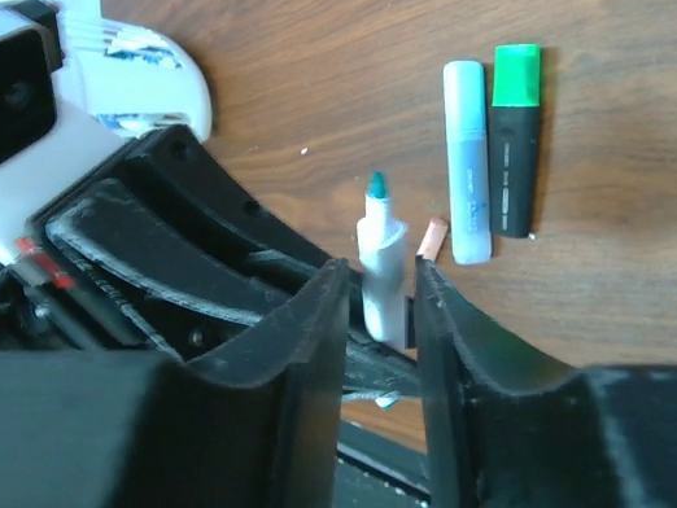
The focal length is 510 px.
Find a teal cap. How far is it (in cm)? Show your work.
Pixel: (516, 61)
Opposite edges: (516, 44), (516, 106)
Size in the image = 106 - 44 = 62 px
Actual size ≈ 3.2 cm
Depth = focal length × actual size / size in the image = 510 × 3.2 / 62 = 26.3 cm
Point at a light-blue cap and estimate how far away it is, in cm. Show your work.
Pixel: (464, 80)
Opposite edges: (462, 61), (466, 134)
Size in the image = √((466 - 462)² + (134 - 61)²) = 73 px
Actual size ≈ 4.2 cm
Depth = focal length × actual size / size in the image = 510 × 4.2 / 73 = 29.3 cm
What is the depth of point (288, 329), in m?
0.090
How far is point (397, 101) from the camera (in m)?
0.350
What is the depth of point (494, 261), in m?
0.308
